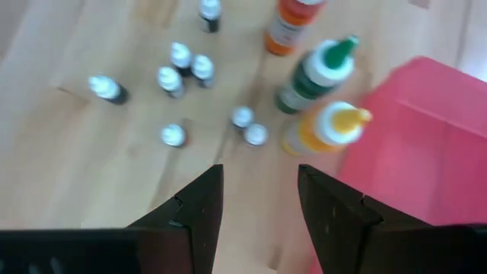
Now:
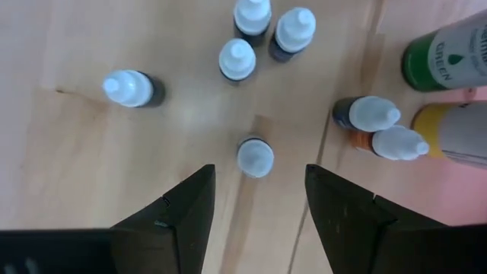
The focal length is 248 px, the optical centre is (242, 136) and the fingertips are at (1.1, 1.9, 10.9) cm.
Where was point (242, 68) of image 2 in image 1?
[168, 82]
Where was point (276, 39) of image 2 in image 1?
[193, 71]
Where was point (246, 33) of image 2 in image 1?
[177, 66]
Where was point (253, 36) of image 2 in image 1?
[182, 69]
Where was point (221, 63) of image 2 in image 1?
[159, 79]
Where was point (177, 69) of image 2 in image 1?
[138, 84]
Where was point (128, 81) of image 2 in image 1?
[104, 80]
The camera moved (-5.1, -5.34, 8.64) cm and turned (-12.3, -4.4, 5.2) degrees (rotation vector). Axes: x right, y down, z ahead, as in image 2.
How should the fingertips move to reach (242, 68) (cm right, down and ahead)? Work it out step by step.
Match in image 1: (168, 82)
Lens distortion: small
Corrected for the turn = (168, 82) rotated by (12.3, 4.4, -5.2) degrees = (177, 31)
Shift in x = 177 − 242 = -65 px
Pixels from centre = 177 − 242 = -65 px
Depth = (focal length × move right − pixels from centre × move ahead) / shift = (248 × (-5.1) − (-65) × 8.64) / (-65) = (-1264.8 − (-561.6)) / (-65) = -703.2 / (-65) = 10.8 cm
Right of the camera = (x − centre x) × depth / focal length = (242 − 242) × 10.8 / 248 = 0.0 cm
Down from the camera = (y − centre y) × depth / focal length = (68 − 136) × 10.8 / 248 = -3.0 cm
Offset = (right, down, depth) − fingertips = (0.0, -3.0, 10.8) − (1.1, 1.9, 10.9) = (-1.1, -4.9, -0.1) cm
Would closing now pinch that exact spot? no
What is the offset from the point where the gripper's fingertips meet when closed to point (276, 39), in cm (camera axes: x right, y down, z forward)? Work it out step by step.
Match in image 1: (193, 71)
Lens distortion: small
Corrected for the turn = (193, 71) rotated by (12.3, 4.4, -5.2) degrees = (201, 16)
Shift in x = 201 − 276 = -75 px
Pixels from centre = 201 − 242 = -41 px
Depth = (focal length × move right − pixels from centre × move ahead) / shift = (248 × (-5.1) − (-41) × 8.64) / (-75) = (-1264.8 − (-354.24)) / (-75) = -910.56 / (-75) = 12.1 cm
Right of the camera = (x − centre x) × depth / focal length = (276 − 242) × 12.1 / 248 = 1.7 cm
Down from the camera = (y − centre y) × depth / focal length = (39 − 136) × 12.1 / 248 = -4.7 cm
Offset = (right, down, depth) − fingertips = (1.7, -4.7, 12.1) − (1.1, 1.9, 10.9) = (0.6, -6.6, 1.2) cm
Would closing now pinch that exact spot? no
